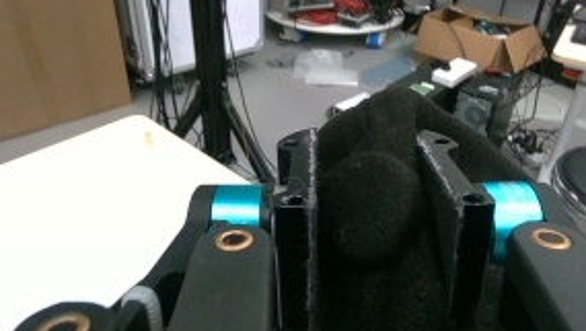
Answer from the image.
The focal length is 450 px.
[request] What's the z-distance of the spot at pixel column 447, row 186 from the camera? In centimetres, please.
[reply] I'd say 8.2cm.
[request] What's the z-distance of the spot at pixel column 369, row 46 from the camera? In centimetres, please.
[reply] I'd say 290.3cm.
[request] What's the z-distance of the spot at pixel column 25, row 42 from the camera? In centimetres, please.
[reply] I'd say 173.5cm.
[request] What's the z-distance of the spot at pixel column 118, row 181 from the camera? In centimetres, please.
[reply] I'd say 66.0cm.
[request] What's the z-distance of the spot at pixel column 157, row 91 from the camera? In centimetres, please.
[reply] I'd say 135.0cm.
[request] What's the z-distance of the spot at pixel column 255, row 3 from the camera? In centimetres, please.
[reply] I'd say 235.0cm.
